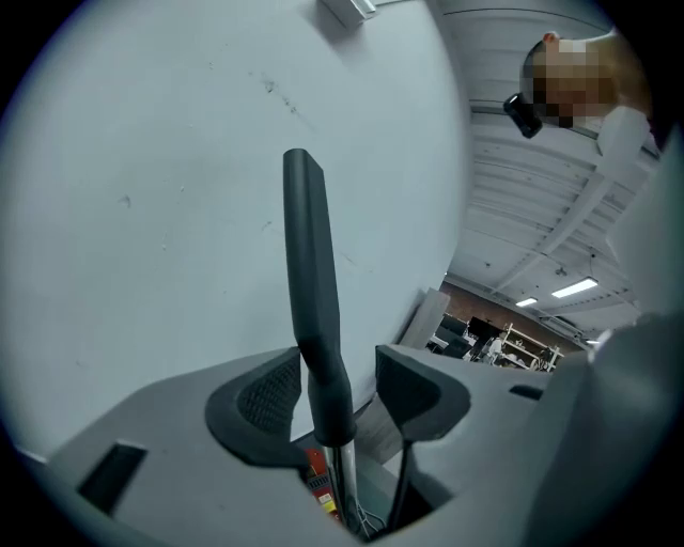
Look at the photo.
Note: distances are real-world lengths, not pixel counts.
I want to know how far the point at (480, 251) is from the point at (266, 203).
Approx. 4.26 metres.
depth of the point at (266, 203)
Approx. 0.18 metres.
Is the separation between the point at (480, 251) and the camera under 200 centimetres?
No.
